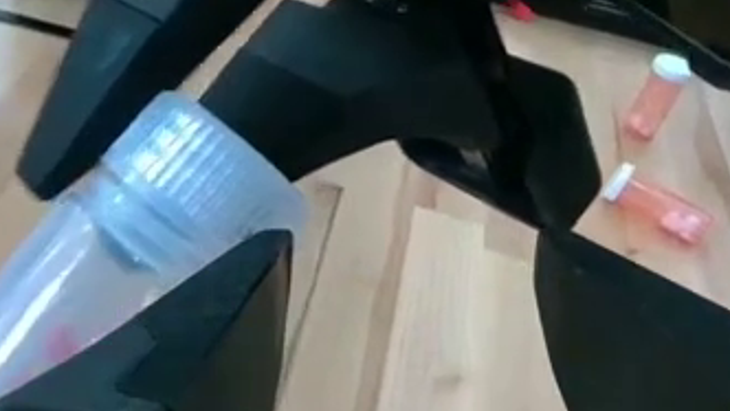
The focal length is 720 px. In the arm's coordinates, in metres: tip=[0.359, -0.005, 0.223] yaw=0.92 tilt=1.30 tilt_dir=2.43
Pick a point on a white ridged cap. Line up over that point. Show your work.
White ridged cap: at (155, 201)
Where the gripper would land: below the image
Error right in the image ≈ -0.040 m
Error up in the image ≈ 0.006 m
Image right, in the arm's axes = (cos(yaw), sin(yaw)) = (cos(0.92), sin(0.92)) = (0.606, 0.796)
Image up, in the arm's axes = (-sin(yaw), cos(yaw)) = (-0.796, 0.606)
Move = error right × image right + error up × image up = -0.040 × (0.606, 0.796) + 0.006 × (-0.796, 0.606) = (-0.029, -0.028) m
Target = tip + move = (0.359, -0.005) + (-0.029, -0.028) = (0.330, -0.033) m
Length of the move = √((-0.029)² + (-0.028)²) = 0.040 m
Lined up before moving (within 0.02 m)? 0.040 ≥ 0.02, so no
